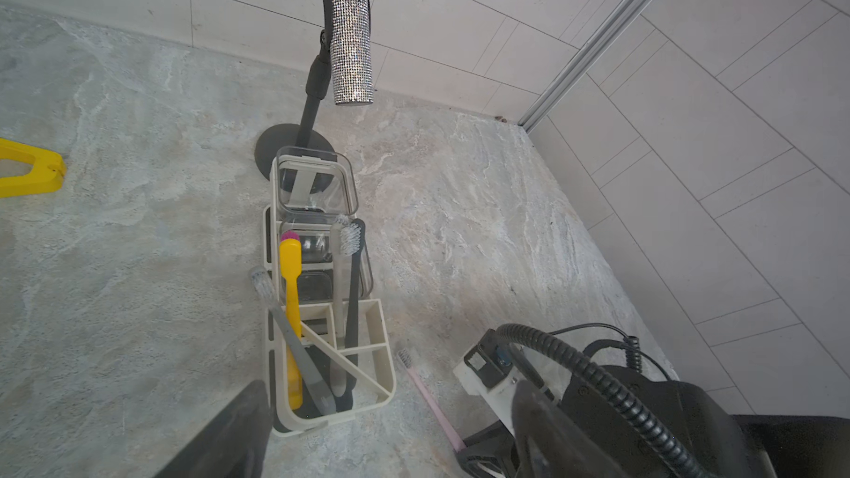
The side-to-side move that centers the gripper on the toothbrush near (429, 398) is 4 cm to the right.
